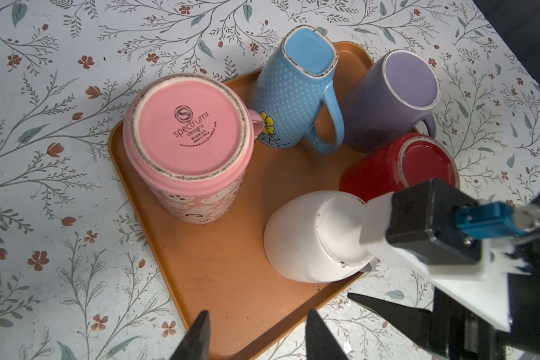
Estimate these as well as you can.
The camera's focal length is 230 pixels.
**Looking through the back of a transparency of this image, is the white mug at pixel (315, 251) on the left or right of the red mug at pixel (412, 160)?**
Right.

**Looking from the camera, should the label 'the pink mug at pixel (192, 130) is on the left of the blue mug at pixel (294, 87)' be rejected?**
No.

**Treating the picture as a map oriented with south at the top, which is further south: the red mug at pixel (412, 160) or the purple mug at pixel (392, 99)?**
The purple mug.

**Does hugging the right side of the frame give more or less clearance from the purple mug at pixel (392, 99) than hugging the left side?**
Less.

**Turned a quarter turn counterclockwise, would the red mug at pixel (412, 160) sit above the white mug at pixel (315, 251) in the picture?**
Yes.

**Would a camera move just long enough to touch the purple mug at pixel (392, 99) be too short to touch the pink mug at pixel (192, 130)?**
No.

